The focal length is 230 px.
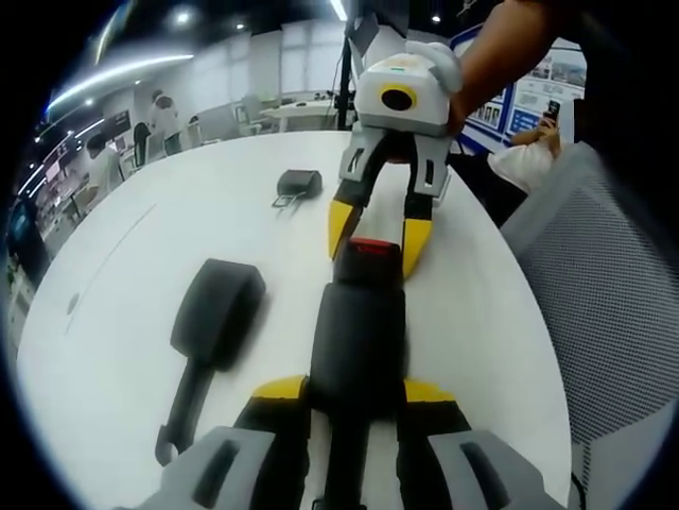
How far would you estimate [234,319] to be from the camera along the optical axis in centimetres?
12.7

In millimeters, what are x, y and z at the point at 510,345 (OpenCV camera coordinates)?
(126, 56, 136)

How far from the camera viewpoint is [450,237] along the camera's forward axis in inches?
8.89

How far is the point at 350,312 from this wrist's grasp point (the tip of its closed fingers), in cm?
3.8

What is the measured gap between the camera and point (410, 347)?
0.14 m

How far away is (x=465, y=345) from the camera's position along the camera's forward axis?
0.456 ft

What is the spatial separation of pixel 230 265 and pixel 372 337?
0.11 m

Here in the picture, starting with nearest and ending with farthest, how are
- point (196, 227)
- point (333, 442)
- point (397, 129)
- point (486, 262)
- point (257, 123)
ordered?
point (333, 442)
point (397, 129)
point (486, 262)
point (196, 227)
point (257, 123)

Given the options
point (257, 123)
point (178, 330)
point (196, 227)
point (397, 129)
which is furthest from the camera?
point (257, 123)

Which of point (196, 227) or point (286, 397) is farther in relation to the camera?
point (196, 227)

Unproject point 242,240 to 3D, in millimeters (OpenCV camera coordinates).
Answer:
(-109, -34, 209)

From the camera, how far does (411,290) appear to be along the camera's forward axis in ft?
0.57

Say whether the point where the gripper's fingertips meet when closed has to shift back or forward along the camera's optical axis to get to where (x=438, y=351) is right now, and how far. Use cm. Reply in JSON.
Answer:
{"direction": "forward", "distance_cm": 2.1}

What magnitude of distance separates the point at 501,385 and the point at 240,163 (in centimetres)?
53.4

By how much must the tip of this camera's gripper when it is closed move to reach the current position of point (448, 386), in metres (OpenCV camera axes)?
(0.058, 0.012, 0.004)

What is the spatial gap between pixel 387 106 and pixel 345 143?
380 millimetres

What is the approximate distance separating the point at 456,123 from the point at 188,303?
27.5 cm

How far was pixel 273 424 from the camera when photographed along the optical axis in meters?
0.07

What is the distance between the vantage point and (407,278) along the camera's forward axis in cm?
18.1

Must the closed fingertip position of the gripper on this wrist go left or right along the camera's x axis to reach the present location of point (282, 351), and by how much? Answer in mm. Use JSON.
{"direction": "left", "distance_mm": 46}

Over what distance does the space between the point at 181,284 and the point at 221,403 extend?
0.12 meters

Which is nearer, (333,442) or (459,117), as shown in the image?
(333,442)

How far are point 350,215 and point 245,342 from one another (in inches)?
5.04

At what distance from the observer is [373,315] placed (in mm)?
119

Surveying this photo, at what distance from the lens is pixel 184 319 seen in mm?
113

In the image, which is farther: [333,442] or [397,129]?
[397,129]

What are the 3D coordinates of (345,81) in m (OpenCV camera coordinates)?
(-0.018, -0.772, 0.656)
